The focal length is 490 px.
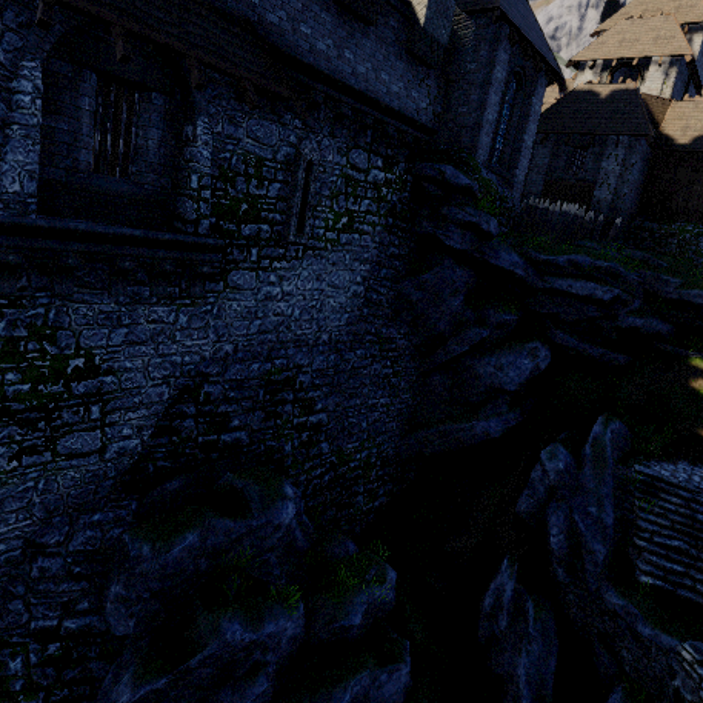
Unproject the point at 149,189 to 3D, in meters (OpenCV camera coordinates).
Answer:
(-4.20, -3.41, 10.30)

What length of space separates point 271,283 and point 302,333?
2014 millimetres

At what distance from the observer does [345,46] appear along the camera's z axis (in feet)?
39.2

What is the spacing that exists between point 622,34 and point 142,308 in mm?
34885

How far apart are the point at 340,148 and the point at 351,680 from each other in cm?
1335

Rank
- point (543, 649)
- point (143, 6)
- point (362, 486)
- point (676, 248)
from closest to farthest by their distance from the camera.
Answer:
point (143, 6) < point (543, 649) < point (362, 486) < point (676, 248)

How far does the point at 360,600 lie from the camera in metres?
13.2

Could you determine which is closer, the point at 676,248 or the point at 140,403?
the point at 140,403

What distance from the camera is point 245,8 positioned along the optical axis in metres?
9.82

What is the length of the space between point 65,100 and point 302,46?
524 cm

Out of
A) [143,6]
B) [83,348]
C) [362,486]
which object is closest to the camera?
[143,6]

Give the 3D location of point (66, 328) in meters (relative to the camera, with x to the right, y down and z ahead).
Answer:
(-5.45, -0.48, 9.69)

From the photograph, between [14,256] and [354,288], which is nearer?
[14,256]

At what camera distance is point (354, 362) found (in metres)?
16.3

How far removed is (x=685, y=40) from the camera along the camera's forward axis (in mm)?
27192

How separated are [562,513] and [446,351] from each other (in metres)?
6.65

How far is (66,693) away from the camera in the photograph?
1087 cm

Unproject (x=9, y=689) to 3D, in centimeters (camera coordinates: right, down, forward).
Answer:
(-684, 676, 1058)

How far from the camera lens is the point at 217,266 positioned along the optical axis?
11708 mm

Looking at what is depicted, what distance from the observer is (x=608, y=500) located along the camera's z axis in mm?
15576

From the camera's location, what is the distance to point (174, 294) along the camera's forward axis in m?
11.1

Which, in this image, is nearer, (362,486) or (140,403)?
(140,403)

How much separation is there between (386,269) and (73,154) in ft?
31.7
